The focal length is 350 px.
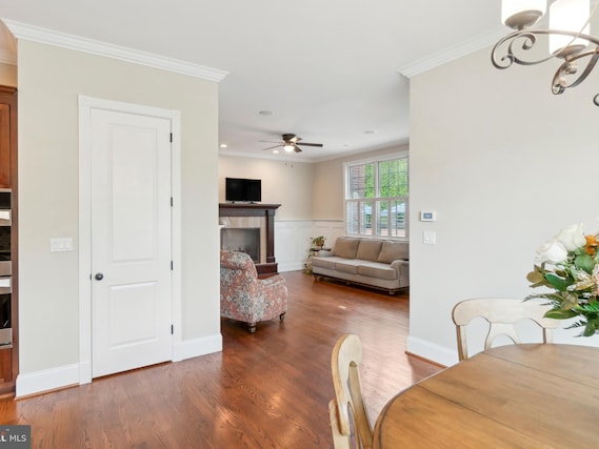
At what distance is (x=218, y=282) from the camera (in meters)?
3.55

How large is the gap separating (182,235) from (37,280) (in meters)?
1.15

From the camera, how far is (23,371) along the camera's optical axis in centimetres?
262

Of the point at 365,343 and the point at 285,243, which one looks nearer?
the point at 365,343

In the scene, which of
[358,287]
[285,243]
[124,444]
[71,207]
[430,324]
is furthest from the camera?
[285,243]

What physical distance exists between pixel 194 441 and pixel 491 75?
341 cm

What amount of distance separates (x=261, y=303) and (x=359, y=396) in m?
3.14

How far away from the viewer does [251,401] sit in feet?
8.46

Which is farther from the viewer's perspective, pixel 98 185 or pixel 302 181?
pixel 302 181

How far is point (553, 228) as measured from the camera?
2522 millimetres

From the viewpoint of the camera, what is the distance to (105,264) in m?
2.94

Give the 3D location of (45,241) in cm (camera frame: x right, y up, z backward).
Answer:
(-196, -13, -269)

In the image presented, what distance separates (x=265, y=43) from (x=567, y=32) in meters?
2.21

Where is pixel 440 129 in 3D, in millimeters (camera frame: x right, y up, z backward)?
(1279, 860, -3211)

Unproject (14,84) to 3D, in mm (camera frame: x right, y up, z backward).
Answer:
(-2595, 1273, -3161)

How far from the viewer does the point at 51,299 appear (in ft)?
8.89

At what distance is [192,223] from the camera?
336 centimetres

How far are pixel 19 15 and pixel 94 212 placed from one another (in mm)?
1469

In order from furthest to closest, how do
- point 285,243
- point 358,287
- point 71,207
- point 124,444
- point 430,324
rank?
point 285,243
point 358,287
point 430,324
point 71,207
point 124,444

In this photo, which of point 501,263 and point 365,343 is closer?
point 501,263

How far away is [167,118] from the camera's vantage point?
3.20 metres

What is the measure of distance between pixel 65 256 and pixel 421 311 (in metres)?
3.14

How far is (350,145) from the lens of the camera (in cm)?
735
